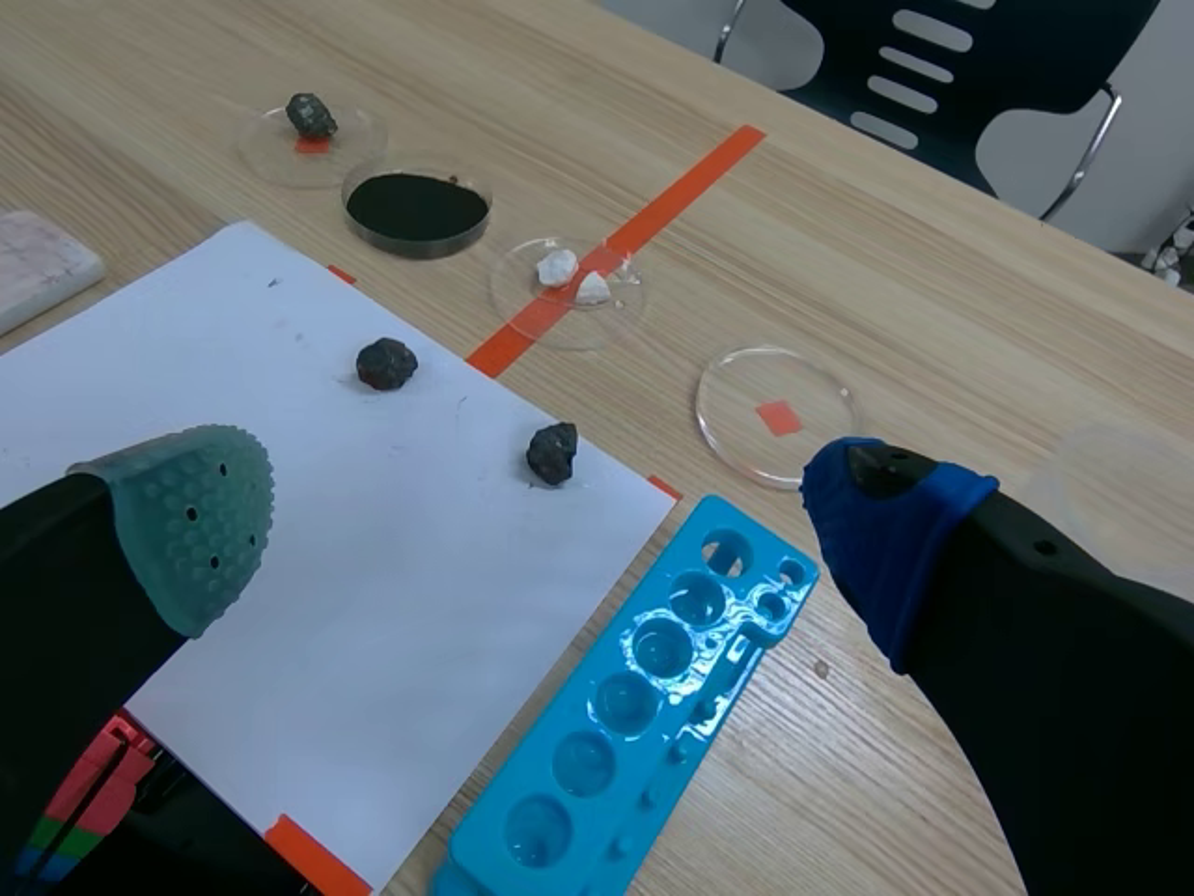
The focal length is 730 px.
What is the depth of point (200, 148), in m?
0.451
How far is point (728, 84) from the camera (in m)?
0.590
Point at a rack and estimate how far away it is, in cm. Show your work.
Position in the image: (644, 699)
Endpoints: (565, 684), (691, 777)
Apparent size = √((691 - 565)² + (777 - 684)²) = 157 px
Real size ≈ 4.9 cm
Distance = focal length · real size / apparent size = 730 · 4.9 / 157 = 22.8 cm
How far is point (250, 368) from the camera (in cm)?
36.3
